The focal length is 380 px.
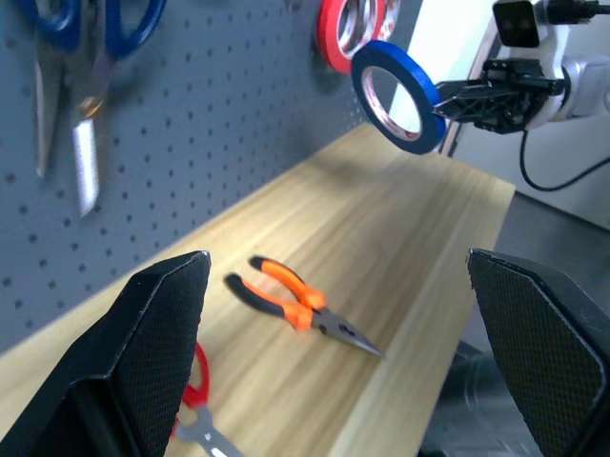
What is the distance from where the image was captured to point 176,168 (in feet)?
1.130

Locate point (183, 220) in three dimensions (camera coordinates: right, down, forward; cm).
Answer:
(-12.4, -1.2, 38.9)

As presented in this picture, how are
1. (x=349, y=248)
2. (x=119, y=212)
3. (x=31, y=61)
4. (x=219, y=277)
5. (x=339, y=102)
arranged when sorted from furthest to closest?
(x=339, y=102)
(x=349, y=248)
(x=219, y=277)
(x=119, y=212)
(x=31, y=61)

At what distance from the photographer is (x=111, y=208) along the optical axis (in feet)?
0.996

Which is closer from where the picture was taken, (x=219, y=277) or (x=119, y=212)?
(x=119, y=212)

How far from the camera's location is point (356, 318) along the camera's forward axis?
14.43 inches

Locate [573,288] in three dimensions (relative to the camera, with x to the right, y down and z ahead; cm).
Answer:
(5.2, 1.1, 7.2)

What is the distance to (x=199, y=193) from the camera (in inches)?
15.42

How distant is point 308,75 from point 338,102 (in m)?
0.120

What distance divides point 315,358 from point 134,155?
226mm

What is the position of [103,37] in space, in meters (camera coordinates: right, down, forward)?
(-0.118, -0.115, 0.218)

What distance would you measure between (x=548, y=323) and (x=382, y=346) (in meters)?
0.295

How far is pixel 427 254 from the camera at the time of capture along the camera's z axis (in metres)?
0.454

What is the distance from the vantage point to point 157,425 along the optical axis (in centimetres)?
7.1

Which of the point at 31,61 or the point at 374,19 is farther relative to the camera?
the point at 374,19

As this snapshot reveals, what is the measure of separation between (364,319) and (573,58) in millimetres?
310

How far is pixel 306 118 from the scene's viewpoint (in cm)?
50.3

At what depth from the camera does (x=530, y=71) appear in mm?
334

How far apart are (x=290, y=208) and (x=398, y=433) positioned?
0.917 ft

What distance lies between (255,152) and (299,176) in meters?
0.103

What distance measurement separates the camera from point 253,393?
295 mm

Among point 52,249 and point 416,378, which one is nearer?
point 52,249

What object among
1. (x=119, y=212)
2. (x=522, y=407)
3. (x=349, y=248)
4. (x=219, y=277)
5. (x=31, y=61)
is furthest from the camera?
(x=349, y=248)
